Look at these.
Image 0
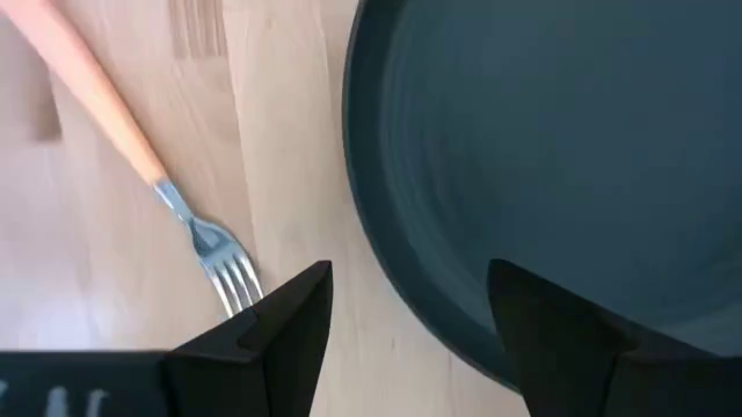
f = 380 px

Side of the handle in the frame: left.
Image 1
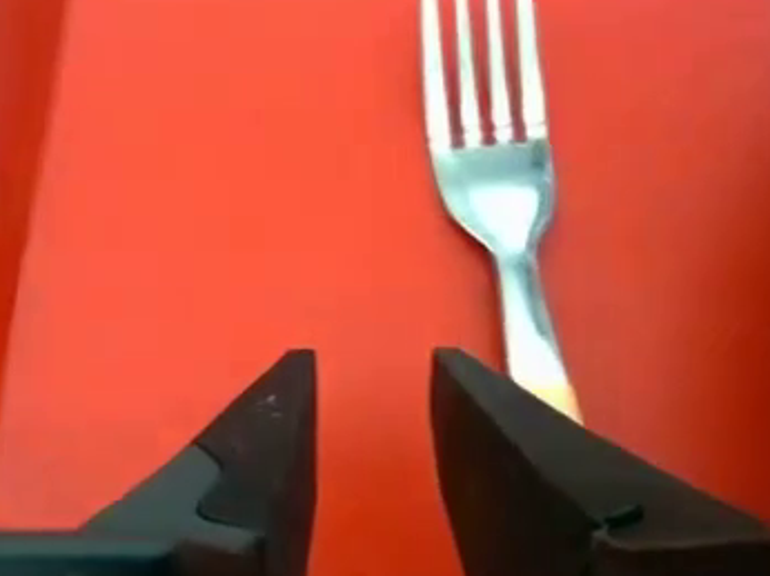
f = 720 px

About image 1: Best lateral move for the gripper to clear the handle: left.
